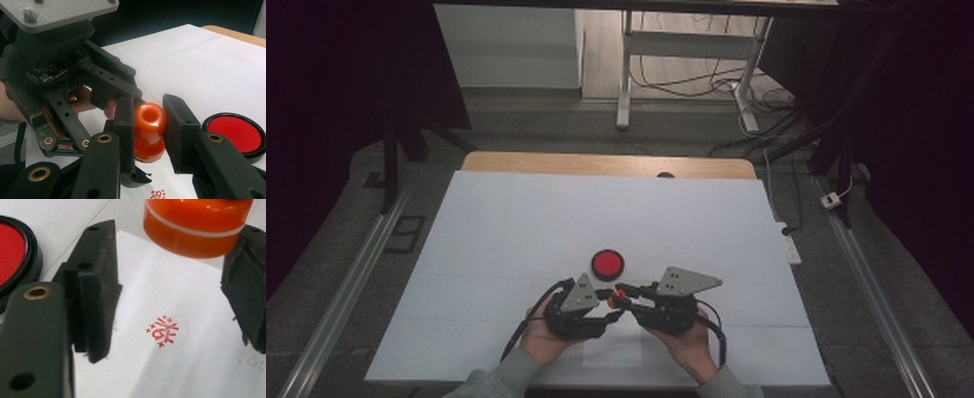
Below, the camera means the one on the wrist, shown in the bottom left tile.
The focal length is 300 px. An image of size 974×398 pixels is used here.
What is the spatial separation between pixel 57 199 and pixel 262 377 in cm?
17.3

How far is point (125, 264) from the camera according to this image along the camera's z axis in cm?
18.0

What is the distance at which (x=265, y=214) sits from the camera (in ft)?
0.632

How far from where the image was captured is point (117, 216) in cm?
20.1

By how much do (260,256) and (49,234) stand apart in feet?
0.493

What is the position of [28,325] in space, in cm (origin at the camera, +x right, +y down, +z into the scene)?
(-2.2, 0.5, 6.5)

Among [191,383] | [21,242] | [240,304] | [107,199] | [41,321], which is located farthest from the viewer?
[107,199]

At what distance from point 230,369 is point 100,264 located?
0.311 feet

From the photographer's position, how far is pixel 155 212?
0.076m

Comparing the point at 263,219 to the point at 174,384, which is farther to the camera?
the point at 263,219

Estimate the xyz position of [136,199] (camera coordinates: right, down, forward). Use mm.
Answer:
(3, -70, 207)

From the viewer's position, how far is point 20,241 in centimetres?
17.8

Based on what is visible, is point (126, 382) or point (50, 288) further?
point (126, 382)

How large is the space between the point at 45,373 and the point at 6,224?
159mm

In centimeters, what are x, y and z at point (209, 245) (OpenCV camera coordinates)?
(2.0, -1.4, 7.8)

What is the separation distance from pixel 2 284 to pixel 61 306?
0.350 ft

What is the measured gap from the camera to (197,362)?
14.7 cm

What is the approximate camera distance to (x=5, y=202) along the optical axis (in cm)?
21.4

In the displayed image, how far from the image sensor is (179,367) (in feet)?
0.482

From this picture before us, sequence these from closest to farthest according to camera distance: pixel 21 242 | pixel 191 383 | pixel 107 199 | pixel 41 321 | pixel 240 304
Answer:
pixel 41 321, pixel 240 304, pixel 191 383, pixel 21 242, pixel 107 199

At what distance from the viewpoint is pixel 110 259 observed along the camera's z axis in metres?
0.092

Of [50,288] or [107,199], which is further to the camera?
[107,199]

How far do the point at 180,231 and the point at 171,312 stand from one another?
0.296 feet
